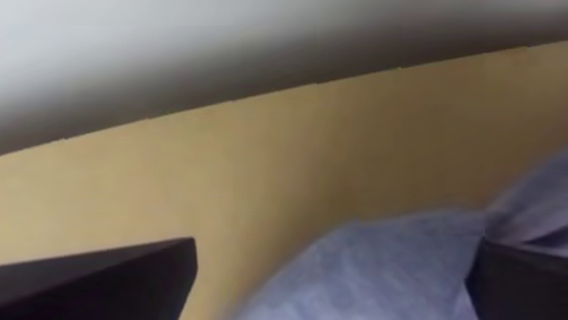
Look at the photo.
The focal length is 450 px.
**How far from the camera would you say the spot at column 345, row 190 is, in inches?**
10 inches.

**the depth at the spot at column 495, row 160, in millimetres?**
280 millimetres.

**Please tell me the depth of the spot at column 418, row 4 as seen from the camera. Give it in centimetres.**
43 centimetres.

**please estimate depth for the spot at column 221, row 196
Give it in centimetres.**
24 centimetres.

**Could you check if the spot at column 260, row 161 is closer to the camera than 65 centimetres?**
Yes.

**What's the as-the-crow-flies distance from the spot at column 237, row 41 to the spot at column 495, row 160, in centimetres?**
24 centimetres.

